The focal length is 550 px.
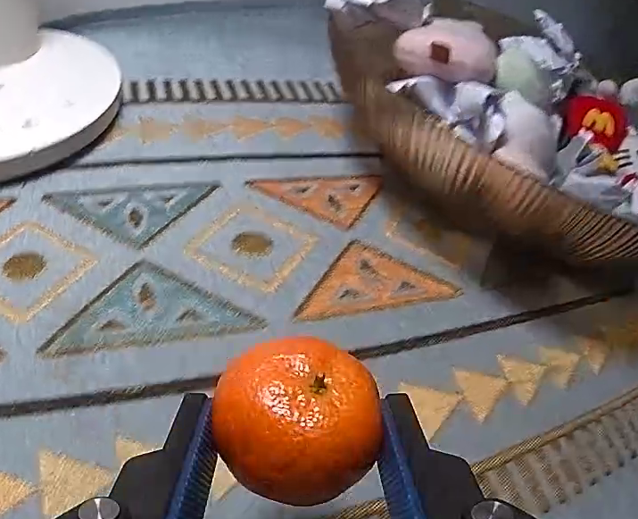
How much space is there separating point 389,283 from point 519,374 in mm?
71

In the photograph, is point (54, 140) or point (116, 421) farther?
point (54, 140)

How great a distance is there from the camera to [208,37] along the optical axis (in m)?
0.372

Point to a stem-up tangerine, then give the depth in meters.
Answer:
(296, 420), 0.099 meters

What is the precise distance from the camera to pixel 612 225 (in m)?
0.204

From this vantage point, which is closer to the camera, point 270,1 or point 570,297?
point 570,297

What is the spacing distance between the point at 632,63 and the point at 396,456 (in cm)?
68.3

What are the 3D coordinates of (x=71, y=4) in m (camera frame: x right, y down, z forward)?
(-0.171, -0.181, 0.329)

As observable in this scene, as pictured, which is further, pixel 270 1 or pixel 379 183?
pixel 270 1

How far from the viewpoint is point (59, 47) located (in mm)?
293

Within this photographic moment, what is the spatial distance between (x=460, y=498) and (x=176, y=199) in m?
0.199

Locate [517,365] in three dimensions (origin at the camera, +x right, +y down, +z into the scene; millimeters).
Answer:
(87, 46, 227)

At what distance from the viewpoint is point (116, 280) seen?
0.673ft

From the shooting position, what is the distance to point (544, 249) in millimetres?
248

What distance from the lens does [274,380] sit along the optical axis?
4.06 inches

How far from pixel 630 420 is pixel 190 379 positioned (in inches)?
7.78

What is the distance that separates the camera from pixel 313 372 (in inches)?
4.10

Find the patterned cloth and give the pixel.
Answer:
[13, 288]

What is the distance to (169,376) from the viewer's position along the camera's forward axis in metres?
0.182
